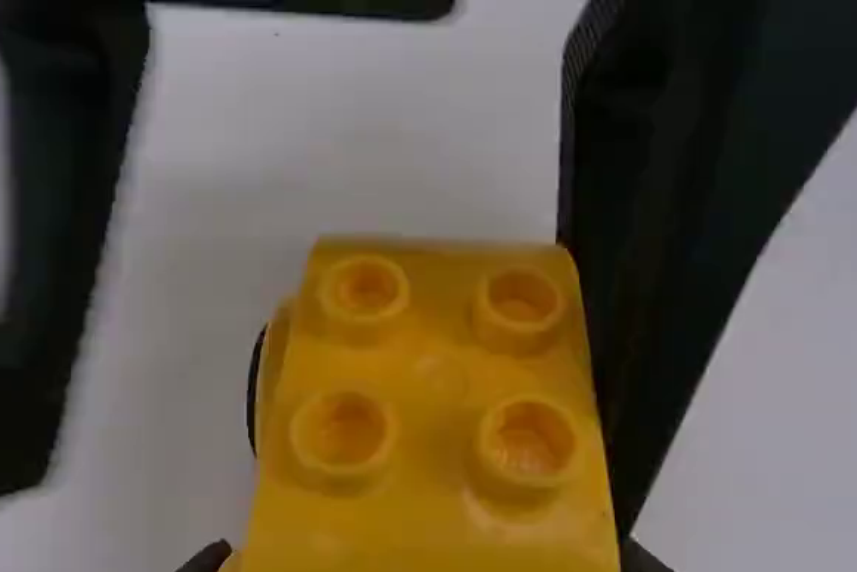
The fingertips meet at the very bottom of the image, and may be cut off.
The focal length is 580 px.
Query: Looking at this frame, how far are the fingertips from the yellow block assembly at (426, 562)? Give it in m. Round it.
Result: 0.05 m
